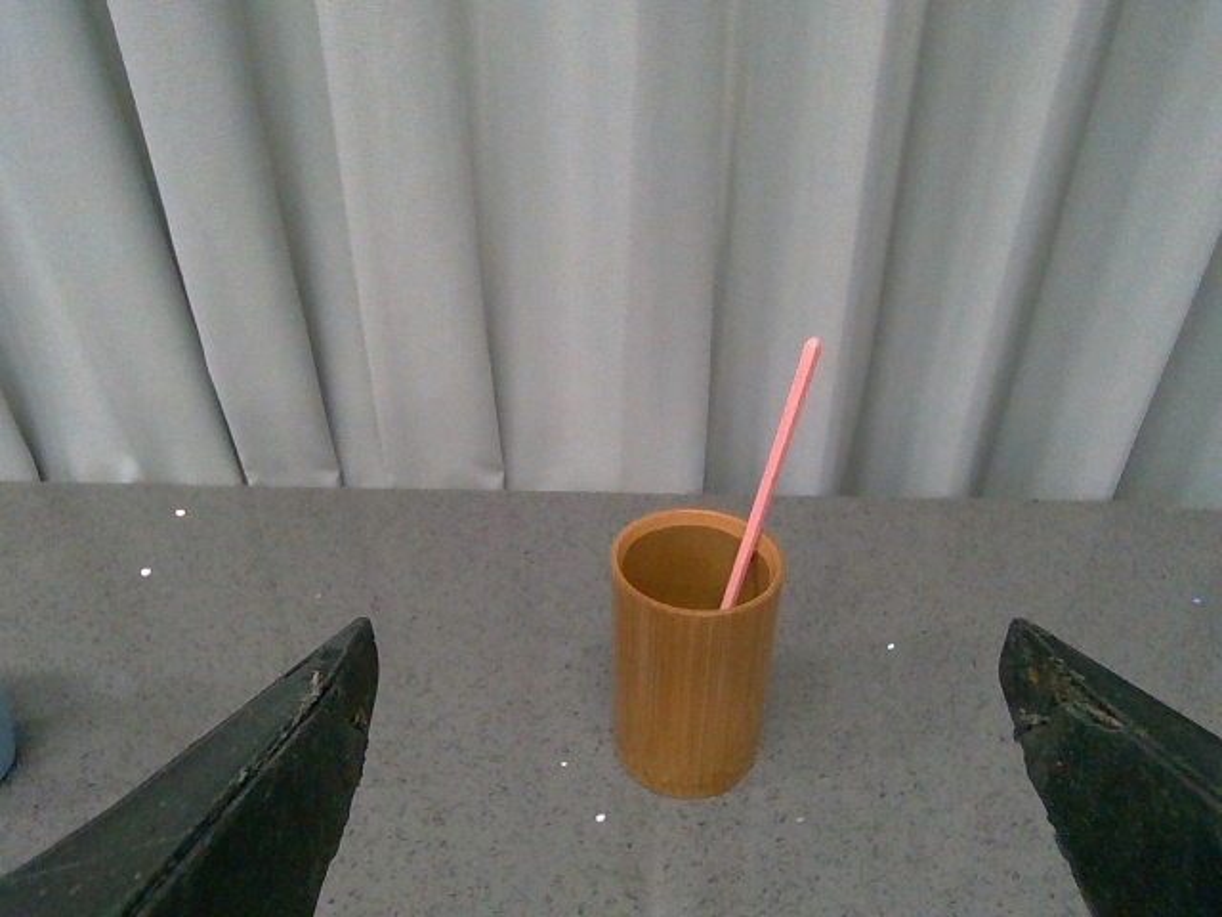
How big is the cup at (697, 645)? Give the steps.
Real span ≈ 14.9 cm
Endpoints: (697, 509), (697, 797)
Span in pixels = 797 - 509 = 288 px
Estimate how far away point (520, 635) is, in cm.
50.2
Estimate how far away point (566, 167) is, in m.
0.527
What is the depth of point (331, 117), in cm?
49.9
